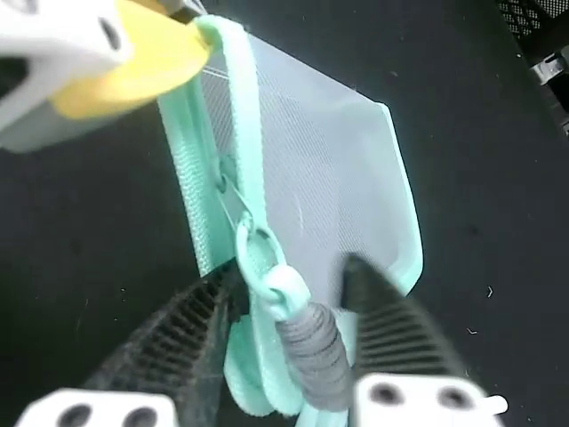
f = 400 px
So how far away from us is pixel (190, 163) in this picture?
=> I'd say 13.8 cm.
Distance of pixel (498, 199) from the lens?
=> Around 31.9 cm.
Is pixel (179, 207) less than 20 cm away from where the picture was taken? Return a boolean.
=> false
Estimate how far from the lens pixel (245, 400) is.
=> It's roughly 13.6 cm from the lens.
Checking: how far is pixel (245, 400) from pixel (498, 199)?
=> My estimate is 26.8 cm.
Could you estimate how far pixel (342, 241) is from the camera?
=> It's 24.9 cm away.
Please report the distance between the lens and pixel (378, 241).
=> Roughly 25.9 cm from the viewpoint.
